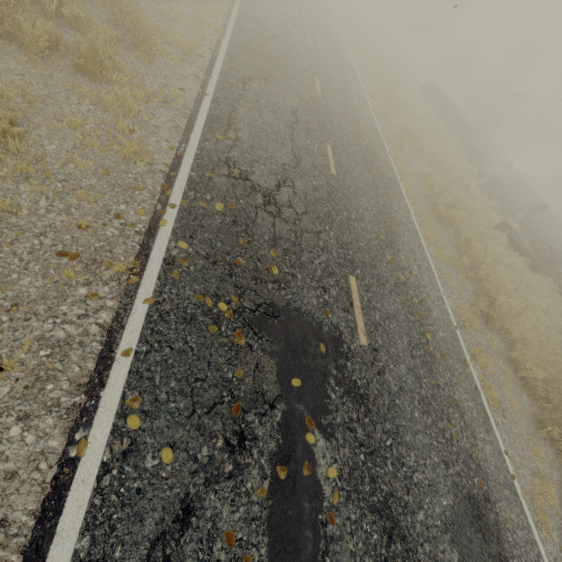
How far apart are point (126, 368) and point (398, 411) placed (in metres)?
4.11

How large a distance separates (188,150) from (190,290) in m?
3.08

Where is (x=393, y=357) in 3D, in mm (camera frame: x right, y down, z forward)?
(2105, 1433, 5242)

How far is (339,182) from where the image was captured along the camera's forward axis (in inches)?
305

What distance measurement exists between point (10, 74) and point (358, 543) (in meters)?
8.23

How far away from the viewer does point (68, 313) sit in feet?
10.5

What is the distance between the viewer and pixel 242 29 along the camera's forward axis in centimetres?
1022

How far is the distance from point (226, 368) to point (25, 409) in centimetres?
194

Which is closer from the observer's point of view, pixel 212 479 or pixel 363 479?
pixel 212 479

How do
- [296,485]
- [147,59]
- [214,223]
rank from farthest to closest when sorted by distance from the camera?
[147,59], [214,223], [296,485]

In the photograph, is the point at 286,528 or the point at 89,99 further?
the point at 89,99

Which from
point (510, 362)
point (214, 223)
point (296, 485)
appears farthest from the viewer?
point (510, 362)

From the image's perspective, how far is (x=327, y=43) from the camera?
1591cm

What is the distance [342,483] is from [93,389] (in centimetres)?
314

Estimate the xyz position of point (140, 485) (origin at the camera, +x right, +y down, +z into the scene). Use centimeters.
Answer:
(-132, 192, 264)

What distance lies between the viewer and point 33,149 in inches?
157

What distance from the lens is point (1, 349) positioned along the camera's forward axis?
276 cm

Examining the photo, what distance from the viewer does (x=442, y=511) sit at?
4094 mm

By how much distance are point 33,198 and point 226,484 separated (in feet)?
13.8

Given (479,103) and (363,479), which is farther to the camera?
(479,103)

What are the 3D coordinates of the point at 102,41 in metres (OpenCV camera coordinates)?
(-3.08, -4.12, 4.84)

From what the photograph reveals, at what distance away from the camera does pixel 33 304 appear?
3.08m

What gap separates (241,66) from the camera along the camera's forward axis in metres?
8.52
